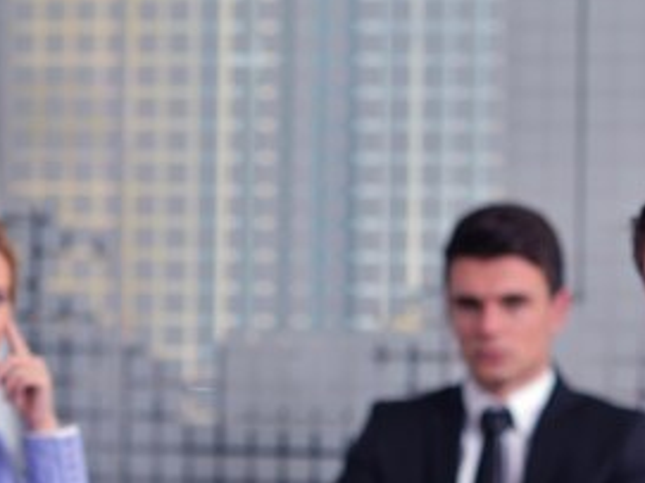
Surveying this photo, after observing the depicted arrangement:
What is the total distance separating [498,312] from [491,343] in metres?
0.07

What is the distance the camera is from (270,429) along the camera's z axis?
18.3 feet

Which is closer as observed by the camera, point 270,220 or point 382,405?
point 382,405

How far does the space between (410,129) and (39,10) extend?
41.6 inches

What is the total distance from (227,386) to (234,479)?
0.83 ft

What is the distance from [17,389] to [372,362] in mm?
1668

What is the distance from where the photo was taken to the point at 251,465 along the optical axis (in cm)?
559

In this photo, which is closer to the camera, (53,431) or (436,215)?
(53,431)

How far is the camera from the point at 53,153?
221 inches

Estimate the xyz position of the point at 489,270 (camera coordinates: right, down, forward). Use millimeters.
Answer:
(349, 60, 4357)

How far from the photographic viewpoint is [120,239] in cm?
559

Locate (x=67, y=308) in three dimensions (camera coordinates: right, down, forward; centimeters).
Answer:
(-69, 18, 559)

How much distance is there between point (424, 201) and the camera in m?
5.51

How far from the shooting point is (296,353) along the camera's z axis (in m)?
5.57

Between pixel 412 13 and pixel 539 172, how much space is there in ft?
1.76

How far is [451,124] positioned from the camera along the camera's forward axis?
5500 millimetres

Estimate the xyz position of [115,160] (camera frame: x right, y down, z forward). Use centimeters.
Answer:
(-56, -22, 558)

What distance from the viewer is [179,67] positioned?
5.56m

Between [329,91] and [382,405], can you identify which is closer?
[382,405]

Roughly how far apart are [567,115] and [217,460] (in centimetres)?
131

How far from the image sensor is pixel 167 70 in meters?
5.57
